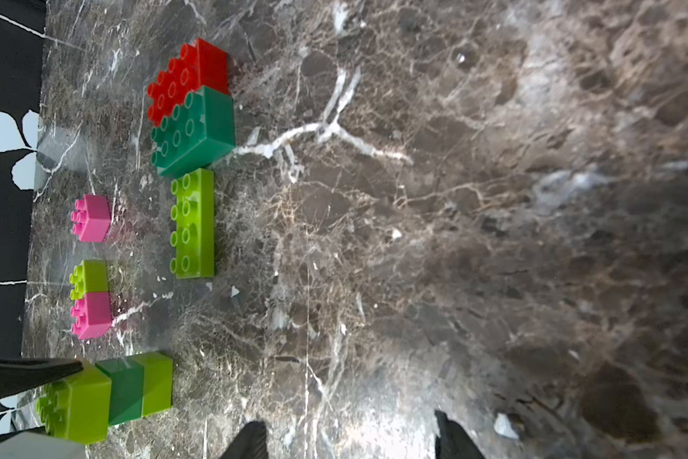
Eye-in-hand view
<question>If the rule is 'grab the pink brick at (92, 209) unless it is farther from the camera than the green toy block at (194, 137)', should the pink brick at (92, 209) be grabbed?
1. yes
2. no</question>
<answer>2</answer>
<question>Would the green toy block at (194, 137) need a longer hook than the pink brick at (92, 209) to pull it in to the camera?
1. yes
2. no</question>
<answer>2</answer>
<question>After the wrist spins the camera 180 degrees about its viewing axis, where does the pink brick at (92, 209) appear, right or left?
1. left
2. right</question>
<answer>2</answer>
